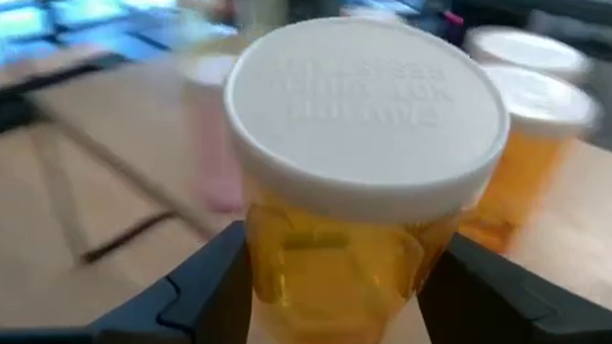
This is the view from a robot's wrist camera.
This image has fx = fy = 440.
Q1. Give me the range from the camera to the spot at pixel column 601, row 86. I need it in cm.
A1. 272.7

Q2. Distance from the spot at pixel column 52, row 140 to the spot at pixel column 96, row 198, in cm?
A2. 11.9

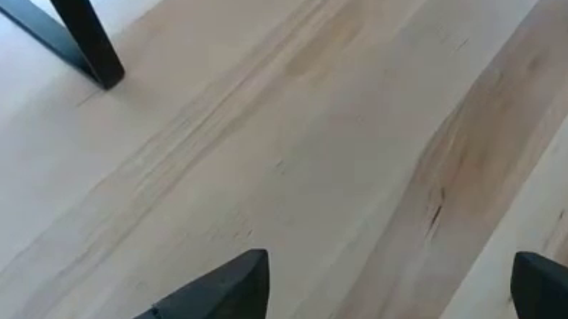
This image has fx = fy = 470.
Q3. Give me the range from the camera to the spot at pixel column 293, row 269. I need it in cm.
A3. 17.5

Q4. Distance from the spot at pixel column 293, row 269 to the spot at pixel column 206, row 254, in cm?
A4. 3.3

